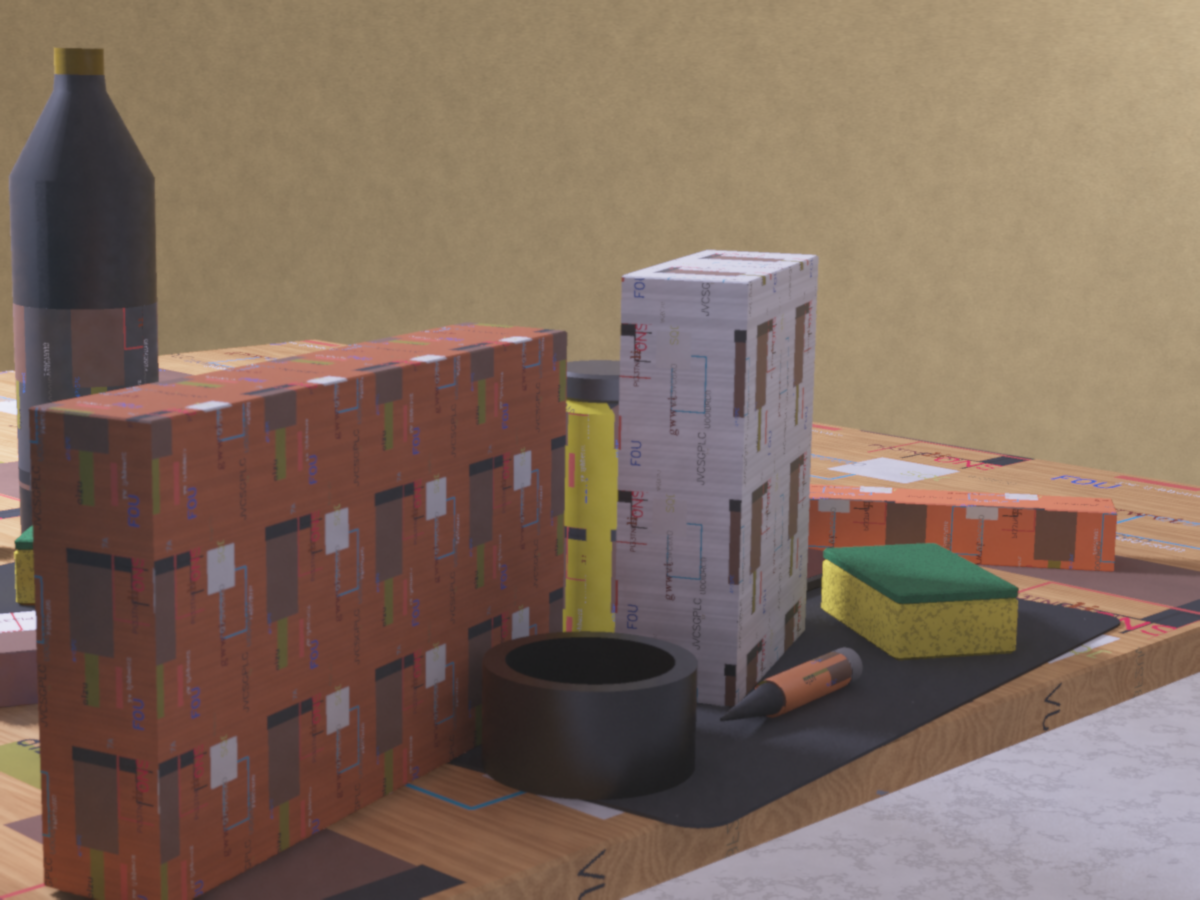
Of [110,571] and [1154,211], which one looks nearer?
[110,571]

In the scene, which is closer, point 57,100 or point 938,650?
point 938,650

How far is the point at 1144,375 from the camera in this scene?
445.0cm

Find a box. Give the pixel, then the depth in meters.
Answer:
(716, 460), 1.012 meters

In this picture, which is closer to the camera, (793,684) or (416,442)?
(416,442)

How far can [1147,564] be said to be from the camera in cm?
135.4

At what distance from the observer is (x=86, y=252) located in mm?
1277

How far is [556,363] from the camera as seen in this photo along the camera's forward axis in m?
0.996

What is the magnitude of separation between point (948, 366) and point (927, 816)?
190.4 centimetres

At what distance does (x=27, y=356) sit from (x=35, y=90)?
513.3 cm

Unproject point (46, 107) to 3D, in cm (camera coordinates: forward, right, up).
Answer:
(129.2, -33.8, 20.9)

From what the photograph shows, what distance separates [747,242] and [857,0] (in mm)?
611

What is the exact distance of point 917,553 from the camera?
1.203 meters

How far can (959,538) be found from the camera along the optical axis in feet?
4.407

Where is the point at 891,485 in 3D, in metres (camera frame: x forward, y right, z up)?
(1.592, 0.220, -0.027)

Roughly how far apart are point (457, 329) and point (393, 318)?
4.582m

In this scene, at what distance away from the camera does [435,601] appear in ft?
3.017

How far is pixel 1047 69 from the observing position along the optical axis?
4472 millimetres
